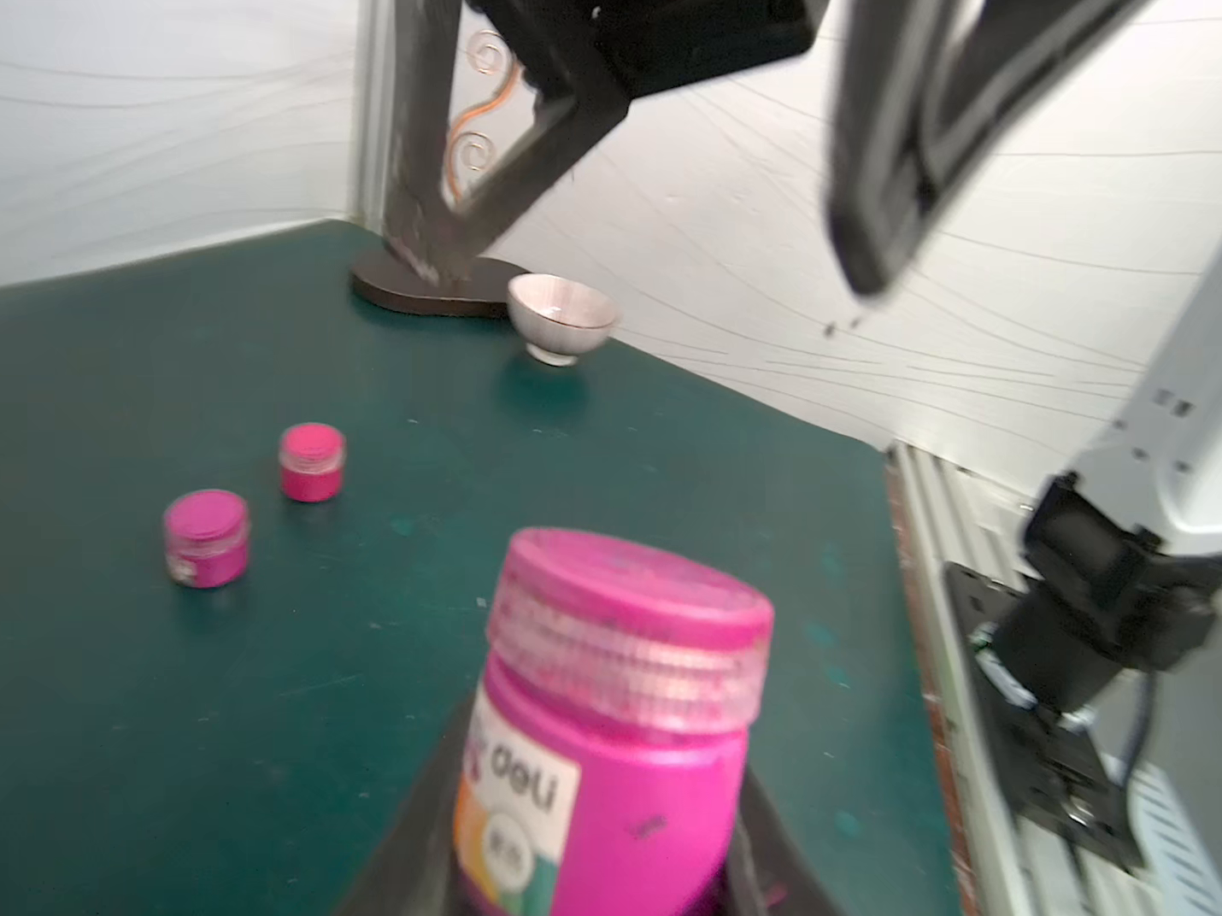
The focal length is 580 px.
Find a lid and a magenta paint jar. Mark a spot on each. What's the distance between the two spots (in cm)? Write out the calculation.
Lid: pixel (638, 634), depth: about 6.0 cm
Magenta paint jar: pixel (615, 713), depth: about 6.0 cm
Gap in the image plane: about 0.8 cm
Depth gap = 6.0 - 6.0 = 0.0 cm
Total distance = sqrt(gap in the image plane^2 + depth gap^2) = sqrt(0.8^2 + 0.0^2) = 0.8 cm
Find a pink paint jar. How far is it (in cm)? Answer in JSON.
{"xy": [205, 520], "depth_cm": 27.6}
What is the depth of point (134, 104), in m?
0.481
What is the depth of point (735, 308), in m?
0.665
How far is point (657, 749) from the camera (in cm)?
6.1
